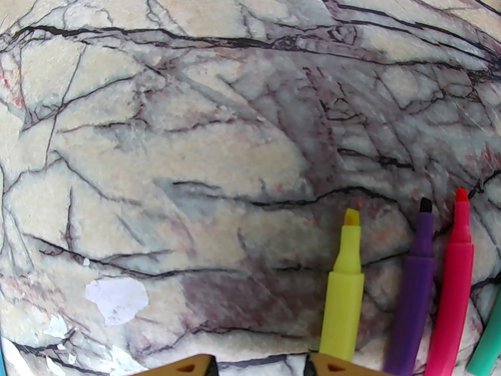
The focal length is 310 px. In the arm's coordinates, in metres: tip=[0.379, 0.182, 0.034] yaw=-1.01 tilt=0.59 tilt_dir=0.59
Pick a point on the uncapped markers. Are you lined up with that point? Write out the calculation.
Uncapped markers: pixel (422, 284)
Spot straight below the gripper: (270, 314)
Gap right in the picture: about 0.063 m
Gap up in the picture: about 0.012 m
Picture right, in the arm's axes = (cos(yaw), sin(yaw)) = (cos(-1.01), sin(-1.01)) = (0.532, -0.847)
Picture up, in the arm's axes = (-sin(yaw), cos(yaw)) = (0.847, 0.532)
Move = gap right * picture right + gap up * picture up = 0.063 * (0.532, -0.847) + 0.012 * (0.847, 0.532) = (0.044, -0.047) m
New position = tip + move = (0.379, 0.182) + (0.044, -0.047) = (0.423, 0.135) m
Length of the move = sqrt(0.044^2 + (-0.047)^2) = 0.064 m
Lined up (within 0.02 m)? 0.064 >= 0.02, so no
